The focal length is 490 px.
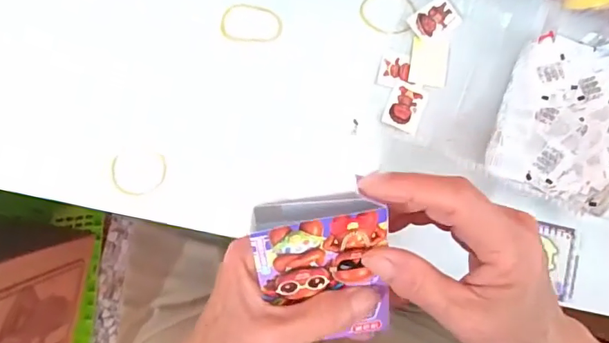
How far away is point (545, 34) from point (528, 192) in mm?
141

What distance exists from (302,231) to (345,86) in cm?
21.0

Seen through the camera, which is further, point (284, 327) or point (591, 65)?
point (591, 65)

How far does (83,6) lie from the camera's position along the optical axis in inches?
17.32

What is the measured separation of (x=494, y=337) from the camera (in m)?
0.23

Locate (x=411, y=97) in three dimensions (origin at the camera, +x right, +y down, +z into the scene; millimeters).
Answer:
(92, -63, 413)

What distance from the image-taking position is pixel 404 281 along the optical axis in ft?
0.77

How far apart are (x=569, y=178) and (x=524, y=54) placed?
0.368ft

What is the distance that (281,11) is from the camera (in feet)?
1.35

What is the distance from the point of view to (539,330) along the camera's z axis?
233mm

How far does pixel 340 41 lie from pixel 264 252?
0.24 m

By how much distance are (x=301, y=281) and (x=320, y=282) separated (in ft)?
0.03

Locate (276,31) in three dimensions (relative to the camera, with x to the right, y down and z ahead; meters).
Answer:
(-0.023, -0.117, 0.407)

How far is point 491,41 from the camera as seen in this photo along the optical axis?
413 millimetres

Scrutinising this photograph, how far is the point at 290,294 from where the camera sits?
0.830ft

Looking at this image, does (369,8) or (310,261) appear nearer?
(310,261)

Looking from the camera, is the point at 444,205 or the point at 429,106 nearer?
the point at 444,205

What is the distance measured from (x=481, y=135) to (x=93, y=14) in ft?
1.17

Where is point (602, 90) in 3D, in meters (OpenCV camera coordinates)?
(0.248, -0.068, 0.397)

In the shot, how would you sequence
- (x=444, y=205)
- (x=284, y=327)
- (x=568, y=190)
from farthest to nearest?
(x=568, y=190)
(x=284, y=327)
(x=444, y=205)

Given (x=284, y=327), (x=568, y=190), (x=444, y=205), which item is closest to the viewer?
(x=444, y=205)

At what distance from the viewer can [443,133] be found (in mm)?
411

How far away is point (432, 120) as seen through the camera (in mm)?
412
